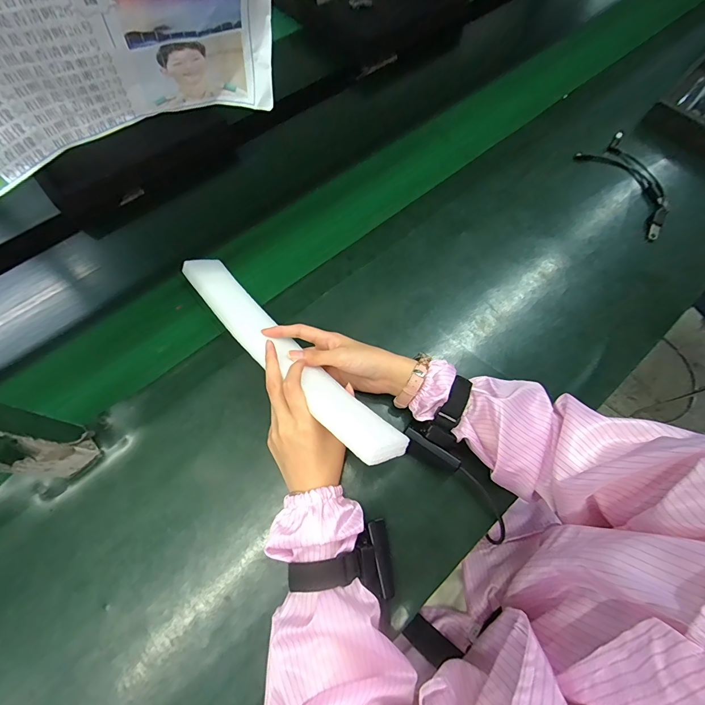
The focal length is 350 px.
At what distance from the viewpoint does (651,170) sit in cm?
60.3

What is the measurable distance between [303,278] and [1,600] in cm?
47.9

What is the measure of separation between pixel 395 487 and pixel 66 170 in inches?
24.38

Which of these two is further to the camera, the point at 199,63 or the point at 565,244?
the point at 565,244

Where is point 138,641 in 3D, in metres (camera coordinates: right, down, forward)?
(-0.210, 0.283, 0.347)

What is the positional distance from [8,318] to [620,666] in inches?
28.28

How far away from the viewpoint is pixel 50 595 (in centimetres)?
36.0

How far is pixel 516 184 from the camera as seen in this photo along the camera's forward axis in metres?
0.56

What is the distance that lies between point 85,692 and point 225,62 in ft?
1.83

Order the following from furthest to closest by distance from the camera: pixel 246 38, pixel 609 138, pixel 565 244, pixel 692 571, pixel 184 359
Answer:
pixel 609 138, pixel 565 244, pixel 184 359, pixel 246 38, pixel 692 571

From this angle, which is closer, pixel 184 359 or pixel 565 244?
pixel 184 359

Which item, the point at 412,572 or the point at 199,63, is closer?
the point at 199,63

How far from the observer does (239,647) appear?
350 mm

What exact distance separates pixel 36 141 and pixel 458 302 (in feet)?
1.47

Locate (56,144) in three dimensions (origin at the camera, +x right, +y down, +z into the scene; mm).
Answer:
(-196, -138, 236)

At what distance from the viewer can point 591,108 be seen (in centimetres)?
62.7

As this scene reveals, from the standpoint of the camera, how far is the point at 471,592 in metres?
0.43

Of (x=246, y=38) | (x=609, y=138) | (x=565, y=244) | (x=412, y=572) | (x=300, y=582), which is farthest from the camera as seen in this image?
(x=609, y=138)

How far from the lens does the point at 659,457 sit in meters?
0.25

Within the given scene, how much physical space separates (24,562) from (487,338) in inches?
23.04

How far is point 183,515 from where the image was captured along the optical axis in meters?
0.39

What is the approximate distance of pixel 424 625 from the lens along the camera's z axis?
0.43 m

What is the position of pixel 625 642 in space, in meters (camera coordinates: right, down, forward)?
(0.148, 0.157, 0.192)
